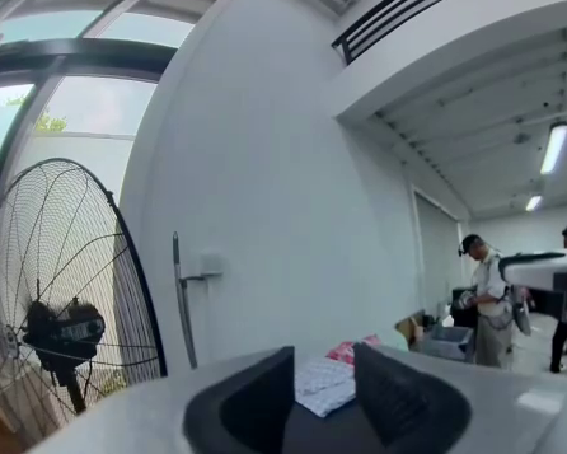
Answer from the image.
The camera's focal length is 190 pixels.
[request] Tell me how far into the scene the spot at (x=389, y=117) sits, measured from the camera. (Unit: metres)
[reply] 1.63 metres
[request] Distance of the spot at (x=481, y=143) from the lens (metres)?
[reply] 1.54 metres
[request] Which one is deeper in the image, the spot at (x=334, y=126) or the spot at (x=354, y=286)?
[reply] the spot at (x=334, y=126)
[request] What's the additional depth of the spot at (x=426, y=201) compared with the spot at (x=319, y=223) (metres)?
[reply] 1.42 metres
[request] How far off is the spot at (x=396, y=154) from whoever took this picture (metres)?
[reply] 1.90 metres
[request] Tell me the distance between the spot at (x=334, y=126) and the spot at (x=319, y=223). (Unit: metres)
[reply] 0.83 metres
